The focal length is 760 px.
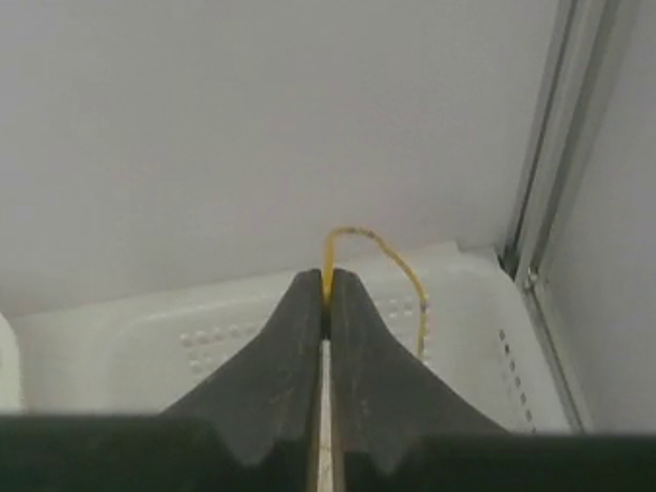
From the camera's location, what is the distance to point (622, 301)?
1.568 ft

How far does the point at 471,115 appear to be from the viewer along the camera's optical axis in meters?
0.48

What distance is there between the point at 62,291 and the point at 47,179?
13.4cm

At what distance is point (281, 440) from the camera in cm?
7.3

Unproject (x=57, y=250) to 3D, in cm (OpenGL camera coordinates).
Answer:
(-19.0, -0.3, -53.0)

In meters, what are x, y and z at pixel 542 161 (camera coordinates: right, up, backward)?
(0.149, 0.059, -0.522)

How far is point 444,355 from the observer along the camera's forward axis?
522mm

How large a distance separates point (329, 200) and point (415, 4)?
0.17 metres

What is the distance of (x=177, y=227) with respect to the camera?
531 millimetres

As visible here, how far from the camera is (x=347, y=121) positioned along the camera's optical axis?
0.47 meters

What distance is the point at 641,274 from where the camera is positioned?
17.58 inches

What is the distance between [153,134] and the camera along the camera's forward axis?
0.45m

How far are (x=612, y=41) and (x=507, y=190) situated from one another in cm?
16.2

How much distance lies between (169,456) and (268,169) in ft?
1.53

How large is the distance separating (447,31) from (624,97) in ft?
0.35

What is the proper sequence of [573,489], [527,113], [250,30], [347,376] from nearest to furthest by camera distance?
[573,489] → [347,376] → [250,30] → [527,113]

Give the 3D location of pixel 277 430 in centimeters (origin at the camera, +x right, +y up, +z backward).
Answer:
(-0.5, -1.8, -7.7)

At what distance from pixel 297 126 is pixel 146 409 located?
0.20m

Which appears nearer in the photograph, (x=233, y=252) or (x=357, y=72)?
(x=357, y=72)

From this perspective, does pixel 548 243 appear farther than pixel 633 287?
Yes

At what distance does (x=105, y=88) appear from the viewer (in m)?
0.41

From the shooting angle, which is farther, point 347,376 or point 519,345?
point 519,345

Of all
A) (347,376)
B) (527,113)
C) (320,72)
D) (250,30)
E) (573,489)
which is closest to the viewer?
(573,489)
